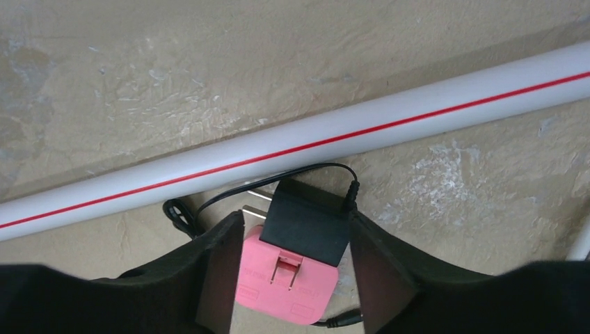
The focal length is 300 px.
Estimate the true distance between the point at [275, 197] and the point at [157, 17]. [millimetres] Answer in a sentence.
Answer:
In the real scene, the point at [275, 197] and the point at [157, 17] are separated by 122mm, point to point.
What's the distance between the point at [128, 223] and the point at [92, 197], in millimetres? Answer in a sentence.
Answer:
distance from the point at [128, 223] to the point at [92, 197] is roughly 39mm
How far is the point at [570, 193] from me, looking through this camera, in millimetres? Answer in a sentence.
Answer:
Looking through the camera, the point at [570, 193] is about 170mm away.
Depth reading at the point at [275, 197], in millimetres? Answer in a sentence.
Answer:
The point at [275, 197] has a depth from the camera of 167mm.
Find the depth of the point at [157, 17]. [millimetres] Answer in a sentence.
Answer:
Judging by eye, the point at [157, 17] is 169mm from the camera.
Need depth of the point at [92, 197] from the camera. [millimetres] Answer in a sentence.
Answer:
Looking through the camera, the point at [92, 197] is about 178mm away.
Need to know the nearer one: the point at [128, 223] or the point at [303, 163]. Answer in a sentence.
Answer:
Of the point at [128, 223] and the point at [303, 163], the shallower in depth is the point at [303, 163].
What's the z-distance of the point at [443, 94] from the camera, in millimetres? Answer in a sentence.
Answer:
Looking through the camera, the point at [443, 94] is about 140mm away.
